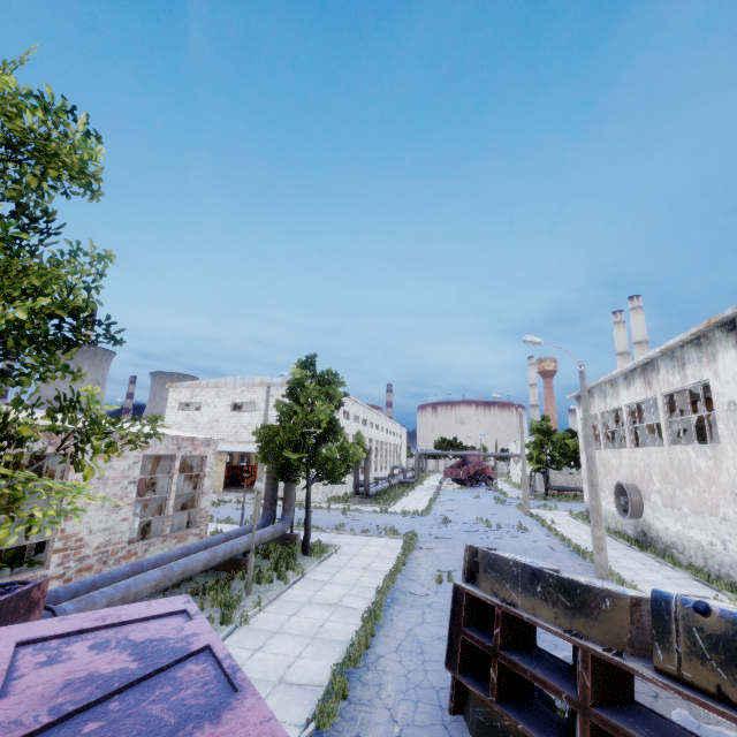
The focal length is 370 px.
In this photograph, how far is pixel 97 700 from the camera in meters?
2.08

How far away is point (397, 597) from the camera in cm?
1216

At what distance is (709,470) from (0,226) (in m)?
22.1

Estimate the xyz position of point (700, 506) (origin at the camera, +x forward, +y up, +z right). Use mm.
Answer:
(15641, -5841, 14101)

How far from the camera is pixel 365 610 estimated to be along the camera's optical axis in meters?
10.0

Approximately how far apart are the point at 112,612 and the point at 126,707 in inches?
55.1

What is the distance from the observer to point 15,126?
495 cm

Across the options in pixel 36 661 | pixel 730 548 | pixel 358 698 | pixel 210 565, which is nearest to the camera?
pixel 36 661

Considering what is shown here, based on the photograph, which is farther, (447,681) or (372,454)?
(372,454)

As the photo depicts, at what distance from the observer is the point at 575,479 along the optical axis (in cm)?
4988

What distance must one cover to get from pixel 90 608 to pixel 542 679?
29.3 ft

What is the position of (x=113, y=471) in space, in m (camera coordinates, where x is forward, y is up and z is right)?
(12.27, -3.43, -8.49)

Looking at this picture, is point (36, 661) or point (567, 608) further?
point (567, 608)

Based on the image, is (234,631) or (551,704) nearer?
(551,704)

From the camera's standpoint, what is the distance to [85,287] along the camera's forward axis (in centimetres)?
580

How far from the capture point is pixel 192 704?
211 centimetres

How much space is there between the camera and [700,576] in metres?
14.8

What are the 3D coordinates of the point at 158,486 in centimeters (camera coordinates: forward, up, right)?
(1761, -564, -1004)

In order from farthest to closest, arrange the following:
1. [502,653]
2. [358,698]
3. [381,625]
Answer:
[381,625] > [358,698] > [502,653]

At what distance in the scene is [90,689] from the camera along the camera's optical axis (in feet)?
7.07

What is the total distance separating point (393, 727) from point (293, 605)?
5698 mm

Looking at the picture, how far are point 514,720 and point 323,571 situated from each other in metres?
10.3

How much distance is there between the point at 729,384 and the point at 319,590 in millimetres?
16833
